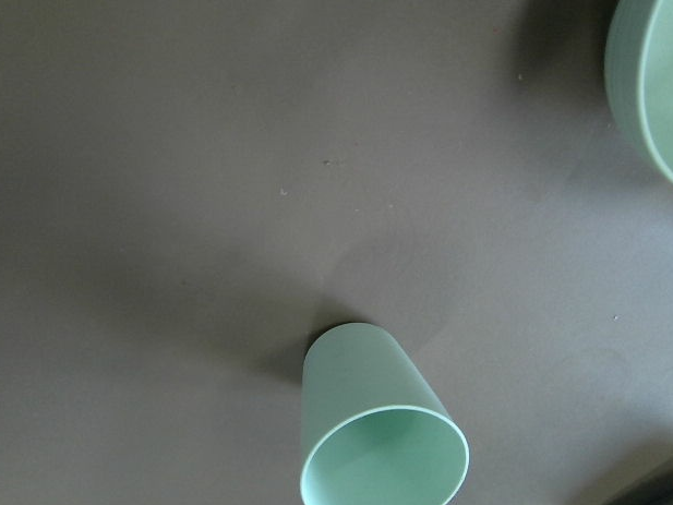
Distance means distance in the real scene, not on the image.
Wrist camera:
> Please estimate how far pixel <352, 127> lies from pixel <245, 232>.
7.4cm
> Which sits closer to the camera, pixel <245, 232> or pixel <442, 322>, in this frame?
pixel <245, 232>
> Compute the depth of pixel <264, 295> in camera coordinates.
26.9cm
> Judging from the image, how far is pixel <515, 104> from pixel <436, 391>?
17.6cm
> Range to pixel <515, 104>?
24.9cm
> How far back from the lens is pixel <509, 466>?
35.5cm
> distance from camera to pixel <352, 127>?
24.0cm
